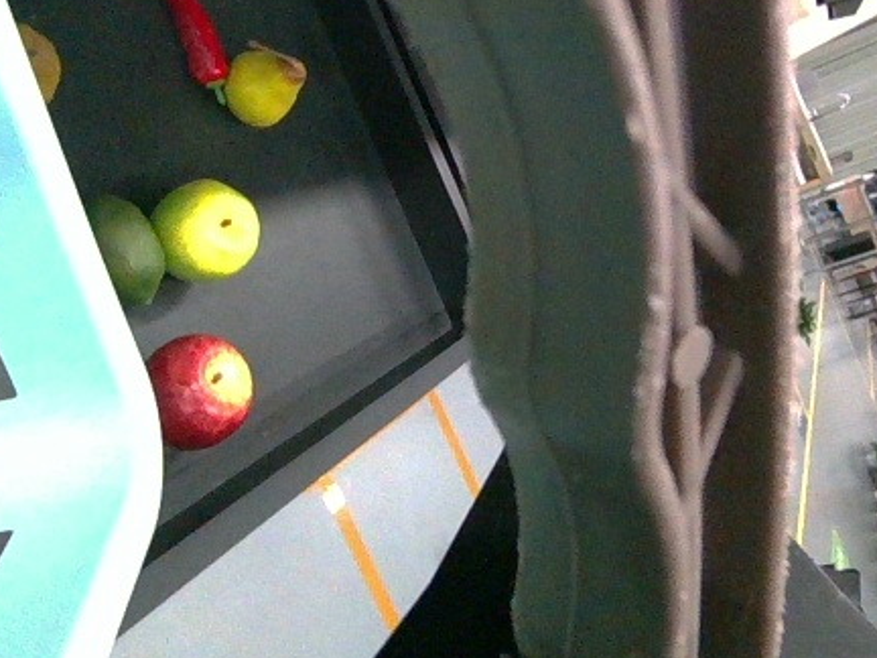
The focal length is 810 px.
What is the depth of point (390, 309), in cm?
85.6
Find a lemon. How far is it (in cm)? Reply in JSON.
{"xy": [264, 84], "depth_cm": 72.1}
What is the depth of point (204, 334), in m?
0.629
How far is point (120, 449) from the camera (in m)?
0.209
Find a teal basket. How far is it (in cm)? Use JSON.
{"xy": [17, 423], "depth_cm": 21.1}
